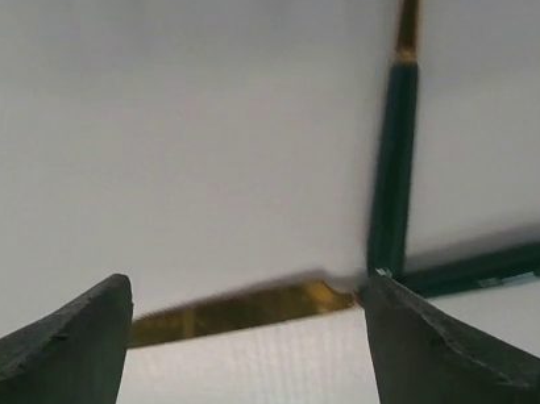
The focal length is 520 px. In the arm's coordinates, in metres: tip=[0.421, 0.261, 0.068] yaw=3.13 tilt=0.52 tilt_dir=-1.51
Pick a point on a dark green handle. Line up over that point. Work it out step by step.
Dark green handle: at (390, 199)
Spot straight below the gripper: (253, 213)
Offset right in the picture ≈ 0.052 m
Offset up in the picture ≈ 0.008 m
Picture right, in the arm's axes = (cos(yaw), sin(yaw)) = (cos(3.13), sin(3.13)) = (-1.000, 0.012)
Picture up, in the arm's axes = (-sin(yaw), cos(yaw)) = (-0.012, -1.000)
Move = offset right * picture right + offset up * picture up = 0.052 * (-1.000, 0.012) + 0.008 * (-0.012, -1.000) = (-0.052, -0.007) m
Goal = tip + move = (0.421, 0.261) + (-0.052, -0.007) = (0.369, 0.254) m
Length of the move = sqrt((-0.052)^2 + (-0.007)^2) = 0.052 m
Lined up to begin with (within 0.02 m)? 0.052 >= 0.02, so no
